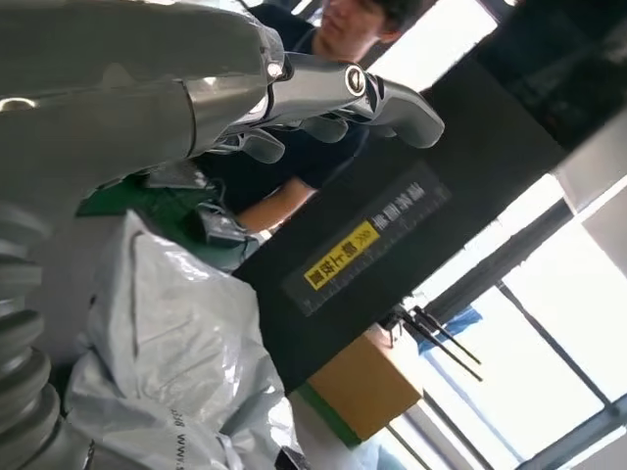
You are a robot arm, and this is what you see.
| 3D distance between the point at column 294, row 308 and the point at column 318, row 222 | 0.102 m |
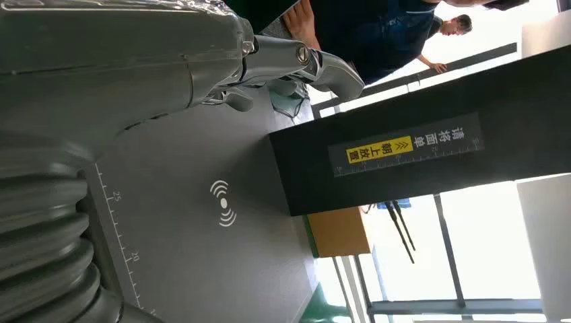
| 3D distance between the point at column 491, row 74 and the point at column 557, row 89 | 0.070 m |
